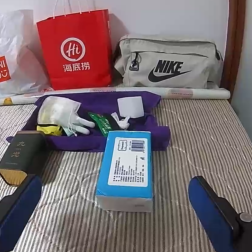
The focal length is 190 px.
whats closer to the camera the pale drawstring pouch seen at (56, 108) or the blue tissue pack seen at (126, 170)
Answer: the blue tissue pack
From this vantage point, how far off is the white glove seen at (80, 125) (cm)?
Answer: approx. 47.1 centimeters
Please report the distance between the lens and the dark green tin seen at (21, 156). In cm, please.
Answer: approx. 34.4 centimeters
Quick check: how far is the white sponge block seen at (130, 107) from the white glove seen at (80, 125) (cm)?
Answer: approx. 13.3 centimeters
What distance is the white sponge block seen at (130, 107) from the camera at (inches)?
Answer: approx. 18.2 inches
